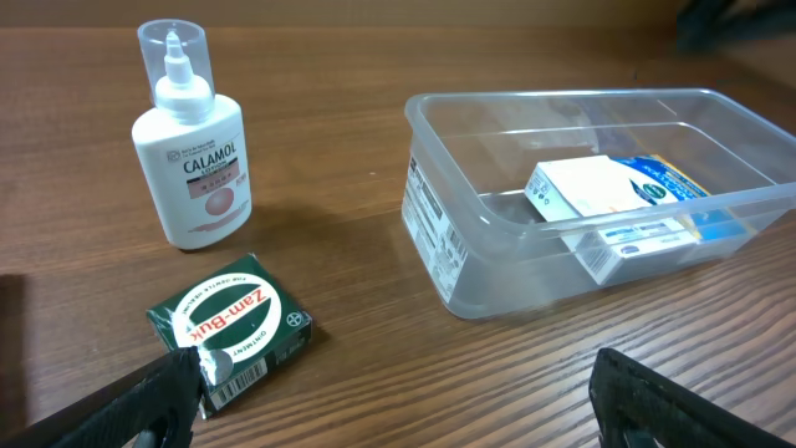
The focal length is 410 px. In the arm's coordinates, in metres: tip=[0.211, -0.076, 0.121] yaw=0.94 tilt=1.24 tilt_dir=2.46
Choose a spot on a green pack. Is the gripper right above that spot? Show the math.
Green pack: at (231, 326)
Spot straight below the gripper: below the picture
Offset right in the picture ≈ -0.071 m
Offset up in the picture ≈ 0.067 m
Picture right, in the arm's axes = (cos(yaw), sin(yaw)) = (cos(0.94), sin(0.94)) = (0.590, 0.808)
Picture up, in the arm's axes = (-sin(yaw), cos(yaw)) = (-0.808, 0.590)
Move = offset right × picture right + offset up × picture up = -0.071 × (0.590, 0.808) + 0.067 × (-0.808, 0.590) = (-0.096, -0.018) m
Target = tip + move = (0.211, -0.076) + (-0.096, -0.018) = (0.115, -0.094) m
Distance to move = √((-0.096)² + (-0.018)²) = 0.098 m
Lined up (within 0.02 m)? 0.098 ≥ 0.02, so no
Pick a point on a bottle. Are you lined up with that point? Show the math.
Bottle: at (189, 148)
Spot straight below the gripper: below the picture
Offset right in the picture ≈ -0.108 m
Offset up in the picture ≈ 0.140 m
Picture right, in the arm's axes = (cos(yaw), sin(yaw)) = (cos(0.94), sin(0.94)) = (0.590, 0.808)
Picture up, in the arm's axes = (-sin(yaw), cos(yaw)) = (-0.808, 0.590)
Move = offset right × picture right + offset up × picture up = -0.108 × (0.590, 0.808) + 0.140 × (-0.808, 0.590) = (-0.177, -0.005) m
Target = tip + move = (0.211, -0.076) + (-0.177, -0.005) = (0.034, -0.081) m
Distance to move = √((-0.177)² + (-0.005)²) = 0.177 m
Lined up (within 0.02 m)? 0.177 ≥ 0.02, so no
